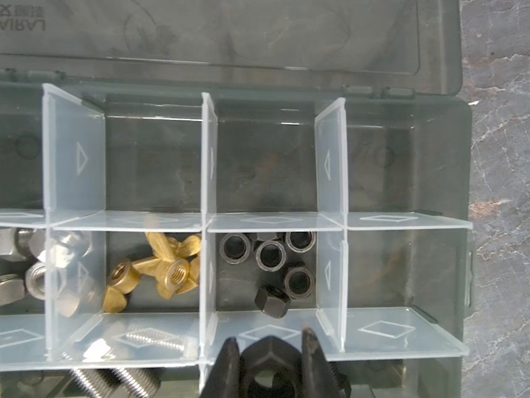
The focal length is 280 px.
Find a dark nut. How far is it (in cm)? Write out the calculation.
Position in the image: (299, 278)
Opposite edges: (283, 282), (314, 282)
Size in pixels = 314 - 283 = 31 px
Physical size ~ 2.2 cm
Distance from the camera = focal length * physical size / size in pixels = 280 * 2.2 / 31 = 19.9 cm
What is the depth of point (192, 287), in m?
0.188
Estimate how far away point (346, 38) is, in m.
0.201
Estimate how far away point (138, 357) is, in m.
0.149
